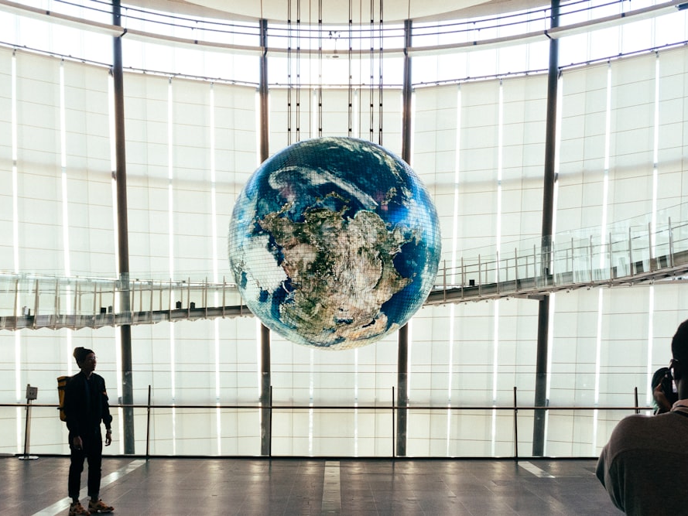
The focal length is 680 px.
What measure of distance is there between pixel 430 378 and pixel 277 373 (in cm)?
468

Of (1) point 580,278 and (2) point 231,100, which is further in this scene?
(2) point 231,100

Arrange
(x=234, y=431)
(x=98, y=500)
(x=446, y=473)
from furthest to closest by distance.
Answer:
(x=234, y=431) > (x=446, y=473) > (x=98, y=500)

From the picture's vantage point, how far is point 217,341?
67.9 feet

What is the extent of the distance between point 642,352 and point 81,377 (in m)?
16.0

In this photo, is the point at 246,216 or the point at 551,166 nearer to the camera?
the point at 246,216

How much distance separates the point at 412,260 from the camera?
19.2 ft

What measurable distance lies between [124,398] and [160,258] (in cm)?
823

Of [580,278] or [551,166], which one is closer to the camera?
[580,278]

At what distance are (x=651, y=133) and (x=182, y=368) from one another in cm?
1496

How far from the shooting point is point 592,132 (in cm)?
1944

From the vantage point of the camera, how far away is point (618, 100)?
1913 centimetres

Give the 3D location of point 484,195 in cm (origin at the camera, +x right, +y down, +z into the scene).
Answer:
(421, -188, 2048)

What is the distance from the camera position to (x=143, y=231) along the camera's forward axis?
20.2 m

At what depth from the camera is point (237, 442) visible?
1258 cm

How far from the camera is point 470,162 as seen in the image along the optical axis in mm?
20627

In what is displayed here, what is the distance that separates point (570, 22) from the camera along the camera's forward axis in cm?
1893

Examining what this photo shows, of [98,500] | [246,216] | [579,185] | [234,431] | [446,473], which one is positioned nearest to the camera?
[246,216]

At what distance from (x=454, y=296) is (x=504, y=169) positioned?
16.7 ft

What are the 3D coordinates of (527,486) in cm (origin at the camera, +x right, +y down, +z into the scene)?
(262, 328, 980)

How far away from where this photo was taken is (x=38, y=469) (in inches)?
413

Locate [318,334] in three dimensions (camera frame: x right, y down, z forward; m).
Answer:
(-0.22, 0.66, 5.84)

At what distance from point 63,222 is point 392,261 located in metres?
16.0
